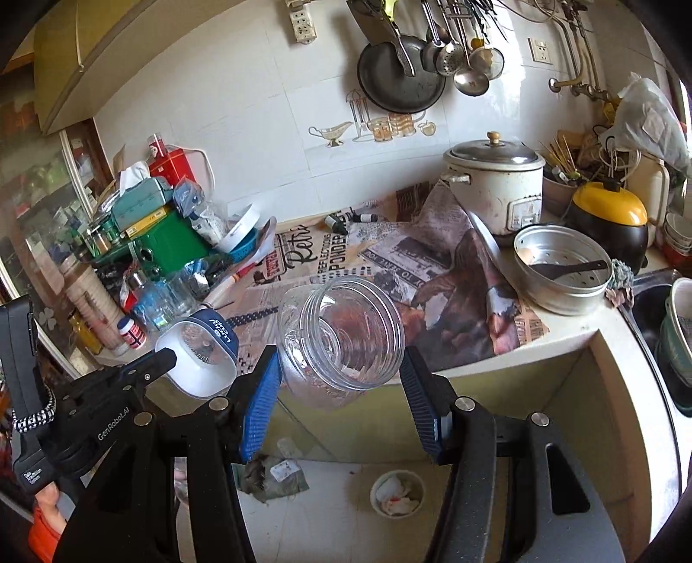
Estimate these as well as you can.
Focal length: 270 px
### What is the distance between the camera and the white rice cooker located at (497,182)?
43.0 cm

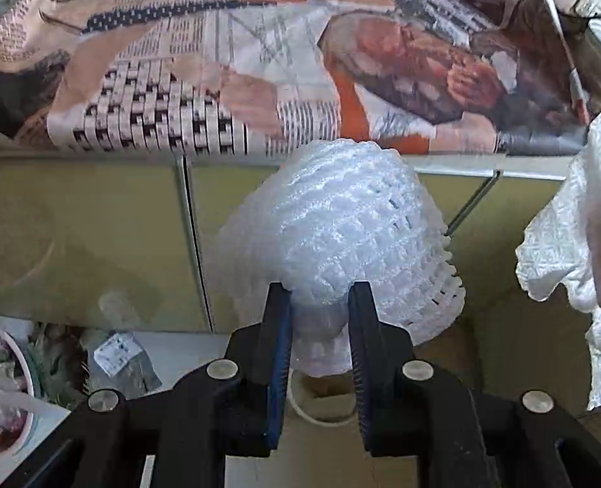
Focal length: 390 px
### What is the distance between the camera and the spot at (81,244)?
45.1 cm

